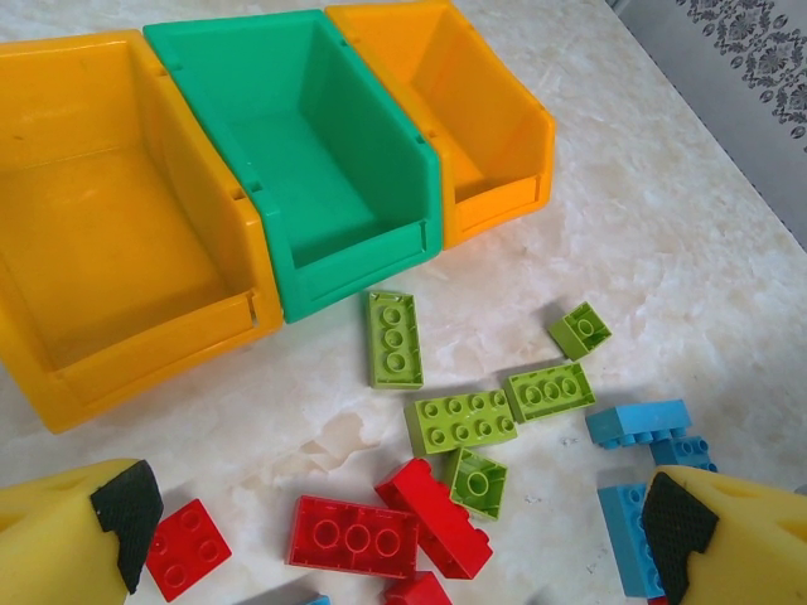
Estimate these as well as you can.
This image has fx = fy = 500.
Confirm or deny: the blue brick @ x=643, y=422 is wider than 0.01 m. Reply YES or NO.
Answer: YES
Estimate the actual length of the blue brick @ x=643, y=422.
Answer: The estimate for the length of the blue brick @ x=643, y=422 is 0.071 m.
Using depth, how far is the blue brick @ x=643, y=422 from the yellow-orange plastic bin @ x=135, y=270?
Answer: distance from the blue brick @ x=643, y=422 to the yellow-orange plastic bin @ x=135, y=270 is roughly 0.337 m
